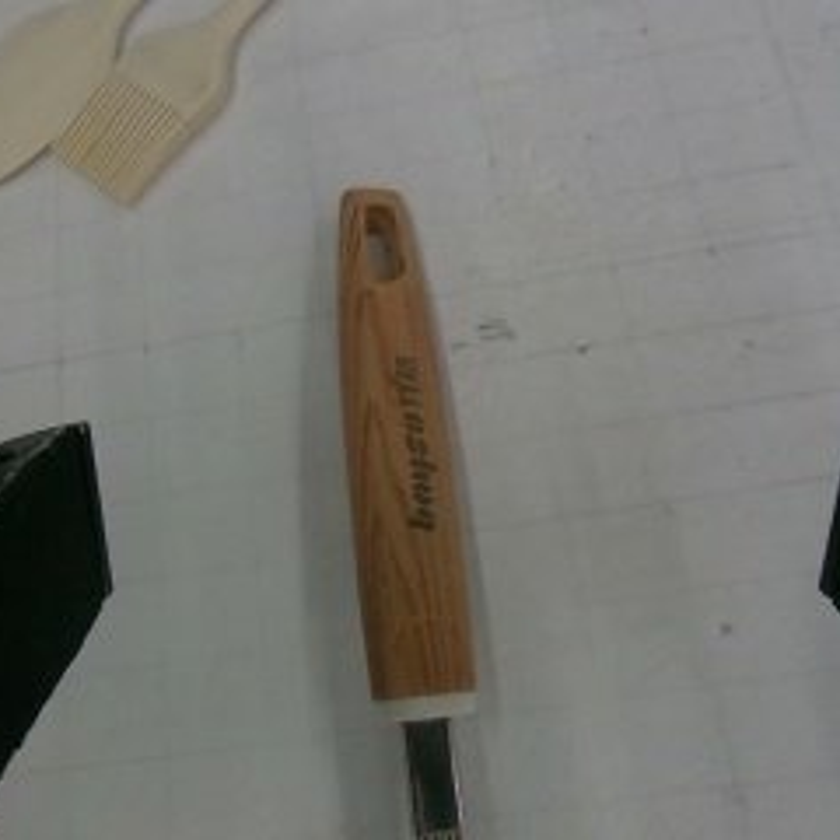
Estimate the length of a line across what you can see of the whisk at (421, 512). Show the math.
Physical span ≈ 2.2 cm
Endpoints: (355, 518), (459, 509)
Span in the image = √((459 - 355)² + (518 - 509)²) = 104 px
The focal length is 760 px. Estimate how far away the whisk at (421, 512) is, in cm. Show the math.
Depth = focal length × physical span / span in the image = 760 × 2.2 / 104 = 16.1 cm
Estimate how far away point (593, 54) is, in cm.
20.4
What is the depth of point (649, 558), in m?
0.17
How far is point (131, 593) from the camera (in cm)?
17.9
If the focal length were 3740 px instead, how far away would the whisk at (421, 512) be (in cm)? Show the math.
Depth = focal length × physical span / span in the image = 3740 × 2.2 / 104 = 79.1 cm
